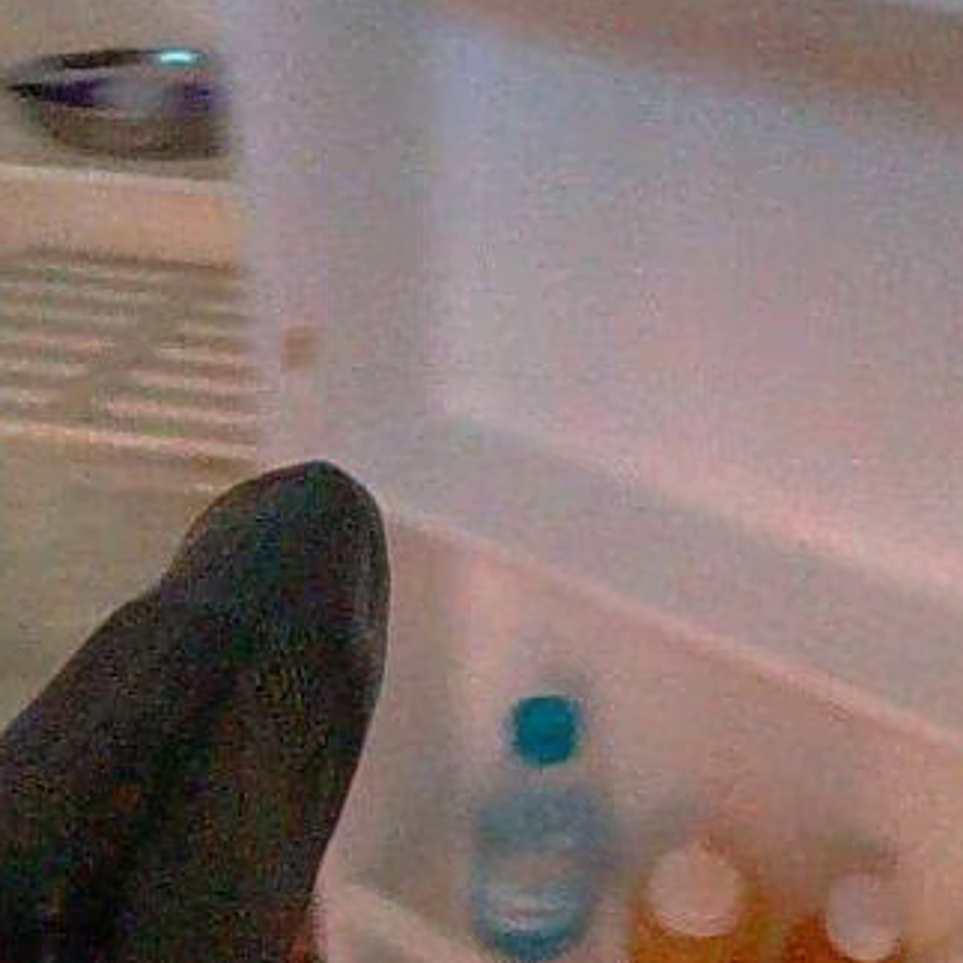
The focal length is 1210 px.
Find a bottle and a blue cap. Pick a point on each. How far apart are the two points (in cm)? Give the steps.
Bottle: at (538, 866), depth ≈ 50.8 cm
Blue cap: at (547, 722), depth ≈ 48.0 cm
Offset across the image ≈ 6.6 cm
Depth offset = 50.8 - 48.0 = 2.8 cm
Distance = √(offset across the image² + depth offset²) = √(6.6² + 2.8²) = 7.2 cm
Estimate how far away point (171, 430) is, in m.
0.672
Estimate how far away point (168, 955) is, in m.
0.064
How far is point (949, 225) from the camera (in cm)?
31.4
